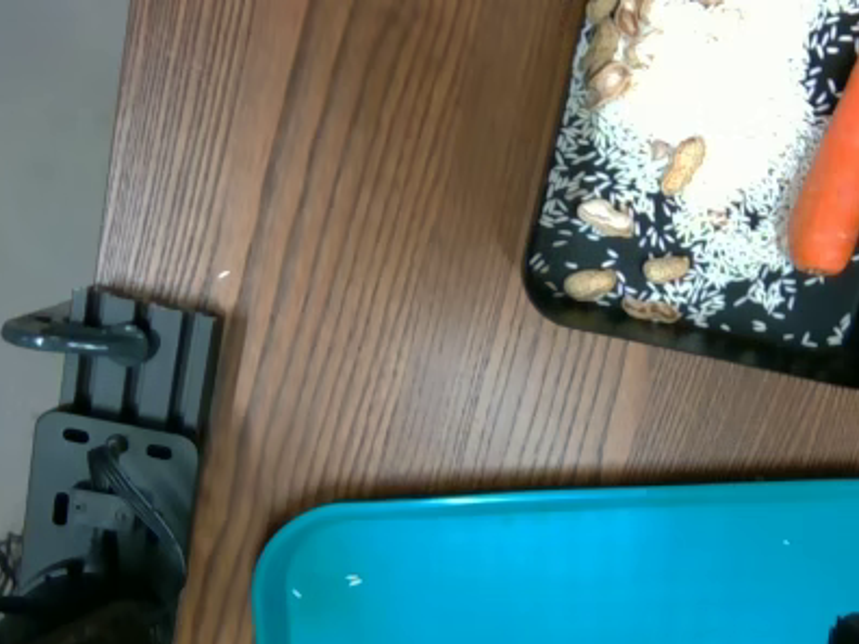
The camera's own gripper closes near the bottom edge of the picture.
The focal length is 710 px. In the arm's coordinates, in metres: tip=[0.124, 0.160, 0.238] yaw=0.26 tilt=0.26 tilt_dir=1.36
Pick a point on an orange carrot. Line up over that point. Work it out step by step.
Orange carrot: at (829, 209)
Spot straight below the gripper: (429, 346)
Error right in the picture: about 0.177 m
Error up in the picture: about 0.065 m
Picture right, in the arm's axes = (cos(yaw), sin(yaw)) = (cos(0.26), sin(0.26)) = (0.966, 0.257)
Picture up, in the arm's axes = (-sin(yaw), cos(yaw)) = (-0.257, 0.966)
Move = error right * picture right + error up * picture up = 0.177 * (0.966, 0.257) + 0.065 * (-0.257, 0.966) = (0.154, 0.108) m
Target = tip + move = (0.124, 0.160) + (0.154, 0.108) = (0.278, 0.268) m
Distance to move = sqrt(0.154^2 + 0.108^2) = 0.188 m
Lined up already (within 0.02 m)? 0.188 >= 0.02, so no
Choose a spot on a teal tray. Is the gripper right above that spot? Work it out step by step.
Teal tray: at (506, 636)
Spot straight below the gripper: (429, 346)
Error right in the picture: about 0.038 m
Error up in the picture: about -0.156 m
Picture right, in the arm's axes = (cos(yaw), sin(yaw)) = (cos(0.26), sin(0.26)) = (0.966, 0.257)
Picture up, in the arm's axes = (-sin(yaw), cos(yaw)) = (-0.257, 0.966)
Move = error right * picture right + error up * picture up = 0.038 * (0.966, 0.257) + (-0.156) * (-0.257, 0.966) = (0.077, -0.141) m
Target = tip + move = (0.124, 0.160) + (0.077, -0.141) = (0.201, 0.019) m
Distance to move = sqrt(0.077^2 + (-0.141)^2) = 0.161 m
Lined up (within 0.02 m)? 0.161 >= 0.02, so no
